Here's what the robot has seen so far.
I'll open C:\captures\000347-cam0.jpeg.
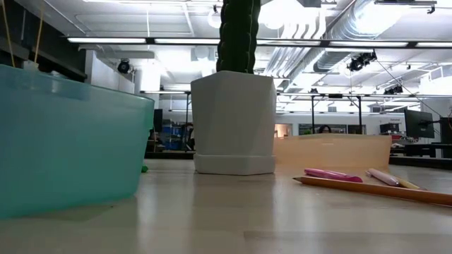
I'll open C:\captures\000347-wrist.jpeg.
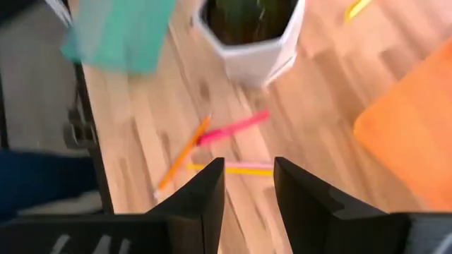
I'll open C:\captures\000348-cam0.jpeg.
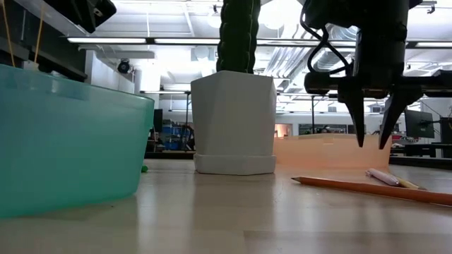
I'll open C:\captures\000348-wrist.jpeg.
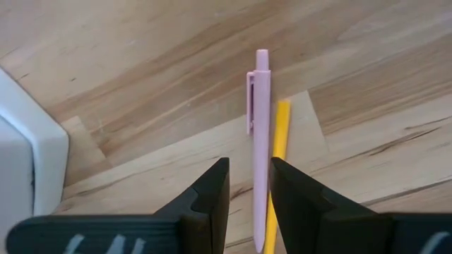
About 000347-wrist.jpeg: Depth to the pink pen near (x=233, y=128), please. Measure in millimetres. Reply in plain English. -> From where the picture was taken, the pink pen near (x=233, y=128) is about 400 mm away.
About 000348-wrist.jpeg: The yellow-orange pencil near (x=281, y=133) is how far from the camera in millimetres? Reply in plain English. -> The depth at the yellow-orange pencil near (x=281, y=133) is 139 mm.
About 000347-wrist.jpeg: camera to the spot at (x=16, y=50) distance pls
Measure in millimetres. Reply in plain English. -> Judging by eye, the spot at (x=16, y=50) is 2008 mm from the camera.
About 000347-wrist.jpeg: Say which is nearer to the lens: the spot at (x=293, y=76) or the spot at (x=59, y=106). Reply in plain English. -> Measured from the camera, the closer of the spot at (x=293, y=76) and the spot at (x=59, y=106) is the spot at (x=293, y=76).
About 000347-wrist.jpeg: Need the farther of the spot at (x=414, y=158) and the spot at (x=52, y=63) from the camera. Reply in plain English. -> Of the pair the spot at (x=414, y=158) and the spot at (x=52, y=63), the one farther out is the spot at (x=52, y=63).
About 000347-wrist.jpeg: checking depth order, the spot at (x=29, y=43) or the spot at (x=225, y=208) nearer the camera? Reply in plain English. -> Comparing the spot at (x=29, y=43) with the spot at (x=225, y=208), the nearer to the camera is the spot at (x=225, y=208).
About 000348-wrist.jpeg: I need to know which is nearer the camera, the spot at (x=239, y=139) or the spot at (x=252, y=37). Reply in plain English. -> For the spot at (x=239, y=139) versus the spot at (x=252, y=37), closer to the camera is the spot at (x=252, y=37).
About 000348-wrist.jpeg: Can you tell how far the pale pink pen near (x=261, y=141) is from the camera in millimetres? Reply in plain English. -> In camera coordinates, the pale pink pen near (x=261, y=141) has a depth of 143 mm.
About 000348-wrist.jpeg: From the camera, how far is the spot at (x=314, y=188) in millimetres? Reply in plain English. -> Judging by eye, the spot at (x=314, y=188) is 73 mm from the camera.
